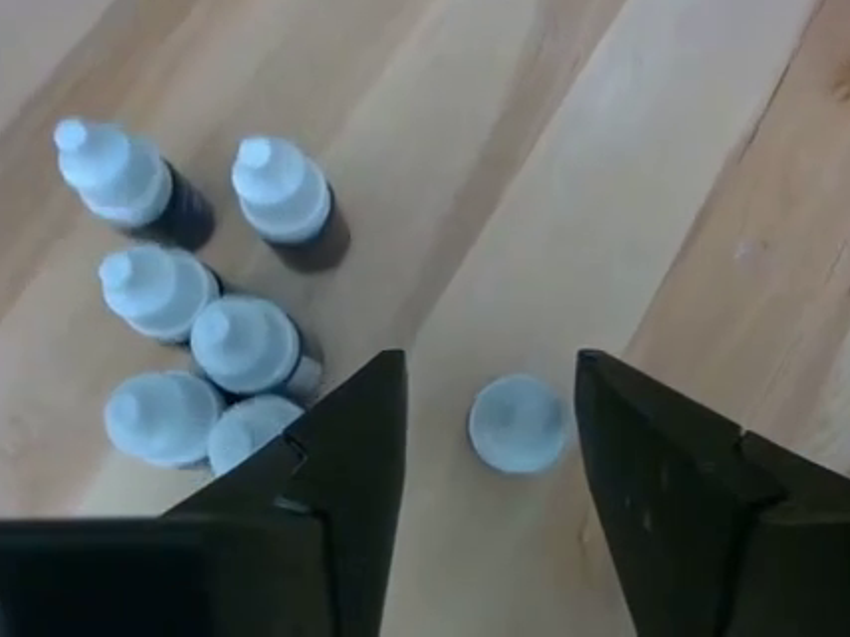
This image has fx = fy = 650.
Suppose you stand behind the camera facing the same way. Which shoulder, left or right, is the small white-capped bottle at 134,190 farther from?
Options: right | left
right
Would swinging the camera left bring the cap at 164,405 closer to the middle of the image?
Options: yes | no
yes
